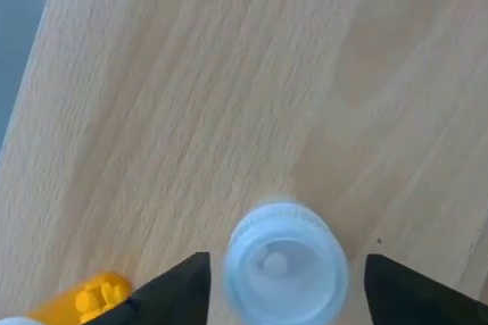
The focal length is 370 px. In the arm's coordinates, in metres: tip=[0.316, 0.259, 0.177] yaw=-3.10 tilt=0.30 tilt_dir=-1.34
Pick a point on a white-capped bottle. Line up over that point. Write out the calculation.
White-capped bottle: at (284, 271)
Going straight down, the gripper lands at: (295, 271)
Gap right in the picture ~ -0.004 m
Gap up in the picture ~ 0.005 m
Picture right, in the arm's axes = (cos(yaw), sin(yaw)) = (cos(-3.10), sin(-3.10)) = (-0.999, -0.042)
Picture up, in the arm's axes = (-sin(yaw), cos(yaw)) = (0.042, -0.999)
Move = gap right * picture right + gap up * picture up = -0.004 * (-0.999, -0.042) + 0.005 * (0.042, -0.999) = (0.004, -0.005) m
New position = tip + move = (0.316, 0.259) + (0.004, -0.005) = (0.320, 0.254) m
Distance to move = sqrt(0.004**2 + (-0.005)**2) = 0.006 m
Lined up before the move (within 0.02 m)? 0.006 < 0.02, so yes
